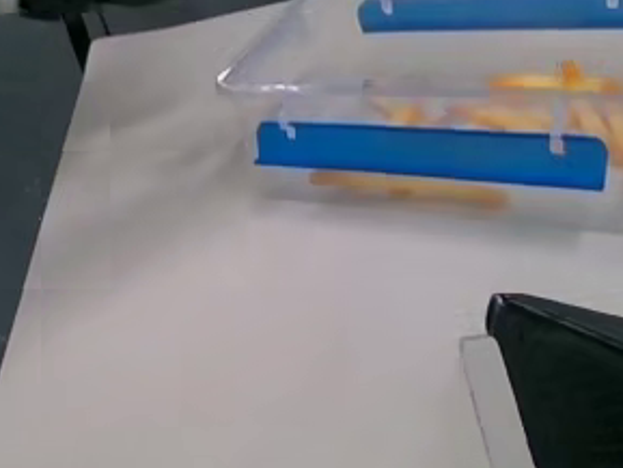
What's the depth to pixel (233, 257)?
[A] 18.1 cm
[B] 39.3 cm
[C] 85.3 cm
[D] 185.1 cm
B
Compare the depth of pixel (552, 419) and pixel (540, 154). Which is farther?
[A] pixel (552, 419)
[B] pixel (540, 154)
B
Measure pixel (568, 372) to pixel (552, 419), straight line. [cm]
0.6 cm
Is pixel (499, 72) nearer the camera than pixel (568, 372), or is it the reverse?
[A] pixel (568, 372)
[B] pixel (499, 72)
A
